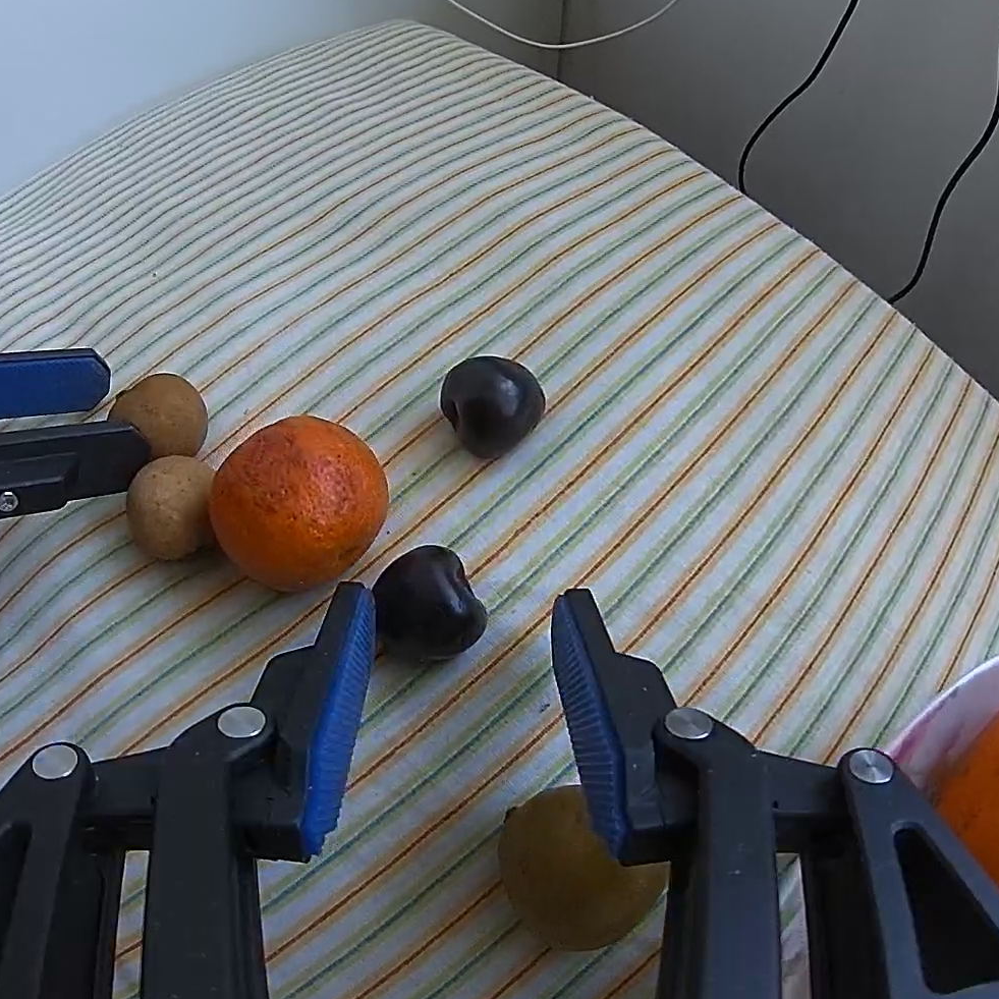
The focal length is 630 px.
Tapping the fruit @ [301, 498] on its right edge sends it which way, toward the centre or away from the centre of the image?

away from the centre

To bring the fruit @ [301, 498] to the middle of the view, should the viewport pan right or left?

left

Trimming one side off the image so that the white plate @ [941, 733] stays in, which side goes, the left or right?

left

